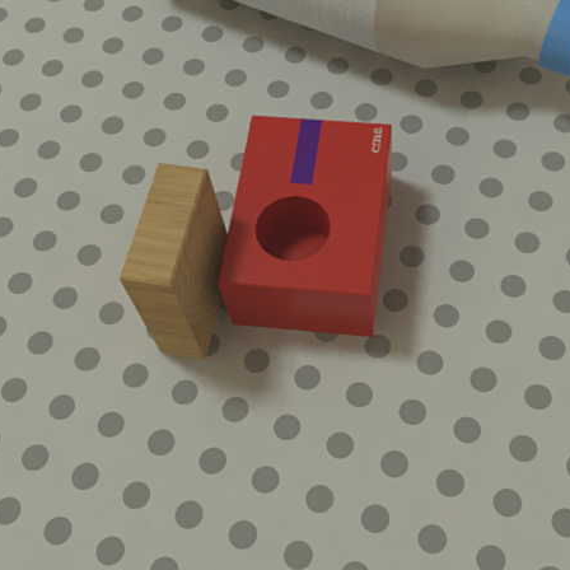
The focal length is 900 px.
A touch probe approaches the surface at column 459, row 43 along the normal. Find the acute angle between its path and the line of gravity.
Approximately 88°.
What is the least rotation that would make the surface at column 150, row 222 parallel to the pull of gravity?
Approximately 90°.
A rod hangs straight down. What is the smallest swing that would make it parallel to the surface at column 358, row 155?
Approximately 90°.
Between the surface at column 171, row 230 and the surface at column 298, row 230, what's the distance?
Approximately 2.4 inches.
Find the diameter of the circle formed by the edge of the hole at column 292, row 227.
Approximately 1.0 inches.
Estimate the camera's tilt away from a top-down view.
Approximately 29°.
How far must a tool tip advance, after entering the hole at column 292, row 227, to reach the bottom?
Approximately 0.7 inches.
